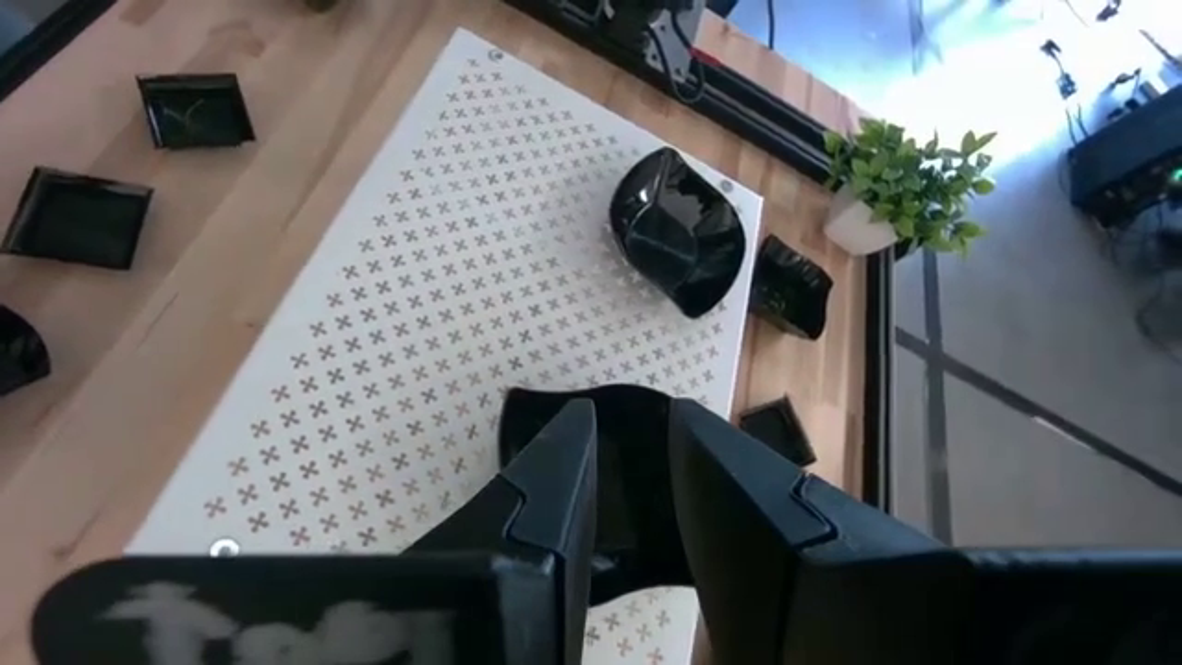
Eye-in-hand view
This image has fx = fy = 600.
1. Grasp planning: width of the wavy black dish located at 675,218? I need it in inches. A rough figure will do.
3 in
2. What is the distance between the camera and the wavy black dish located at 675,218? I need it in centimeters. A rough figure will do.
34 cm
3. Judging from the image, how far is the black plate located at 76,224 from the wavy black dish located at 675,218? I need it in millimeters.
369 mm
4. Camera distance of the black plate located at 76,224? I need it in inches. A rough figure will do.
15 in
